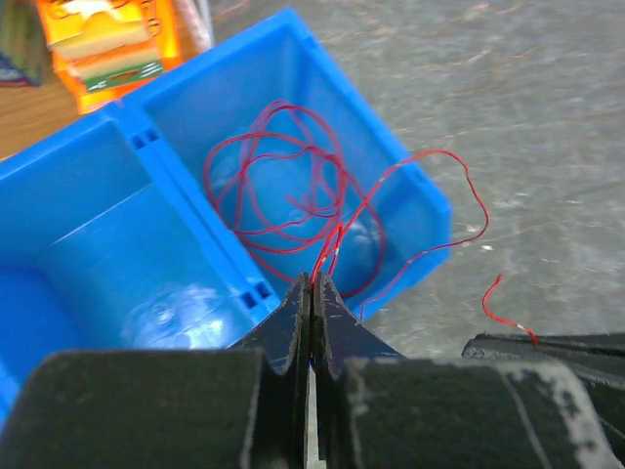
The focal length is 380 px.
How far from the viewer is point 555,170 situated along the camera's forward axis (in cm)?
42.4

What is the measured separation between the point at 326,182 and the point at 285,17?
150 millimetres

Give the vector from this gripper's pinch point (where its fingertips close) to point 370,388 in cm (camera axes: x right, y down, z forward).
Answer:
(0.7, -0.6, -11.5)

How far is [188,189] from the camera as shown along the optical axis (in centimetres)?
25.9

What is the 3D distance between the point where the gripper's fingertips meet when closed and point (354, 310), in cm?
16.9

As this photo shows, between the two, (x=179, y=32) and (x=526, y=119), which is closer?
(x=179, y=32)

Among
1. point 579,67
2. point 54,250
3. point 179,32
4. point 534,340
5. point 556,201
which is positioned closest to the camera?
point 534,340

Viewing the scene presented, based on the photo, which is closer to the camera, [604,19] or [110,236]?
[110,236]

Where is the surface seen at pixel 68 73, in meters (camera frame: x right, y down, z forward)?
(-0.217, -0.141, 0.330)

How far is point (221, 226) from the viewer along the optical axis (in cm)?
25.5

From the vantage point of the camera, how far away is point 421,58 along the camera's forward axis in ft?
1.441

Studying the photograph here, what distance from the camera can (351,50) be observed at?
1.413 feet

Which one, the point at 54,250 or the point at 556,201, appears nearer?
the point at 54,250

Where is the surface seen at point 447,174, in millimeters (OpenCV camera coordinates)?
(138, -65, 408)

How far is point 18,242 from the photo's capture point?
1.013 ft

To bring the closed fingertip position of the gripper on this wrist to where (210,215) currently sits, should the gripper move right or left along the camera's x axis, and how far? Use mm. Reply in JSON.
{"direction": "left", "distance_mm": 70}

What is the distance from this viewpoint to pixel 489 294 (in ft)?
1.254

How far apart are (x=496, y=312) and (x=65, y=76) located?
18.06 inches

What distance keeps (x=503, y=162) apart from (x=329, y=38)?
0.239 meters

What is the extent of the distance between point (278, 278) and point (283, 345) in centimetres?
27.5

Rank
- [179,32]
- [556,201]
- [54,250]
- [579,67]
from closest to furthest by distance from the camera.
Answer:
[54,250], [179,32], [556,201], [579,67]

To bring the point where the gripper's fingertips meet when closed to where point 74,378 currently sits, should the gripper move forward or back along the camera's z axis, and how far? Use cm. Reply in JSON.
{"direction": "back", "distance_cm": 11.6}

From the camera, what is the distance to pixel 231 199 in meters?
0.368

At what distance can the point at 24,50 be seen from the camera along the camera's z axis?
337mm

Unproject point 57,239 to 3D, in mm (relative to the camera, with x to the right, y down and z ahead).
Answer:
(-236, 4, 342)

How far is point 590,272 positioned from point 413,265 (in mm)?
222

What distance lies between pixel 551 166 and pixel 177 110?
39.3 centimetres
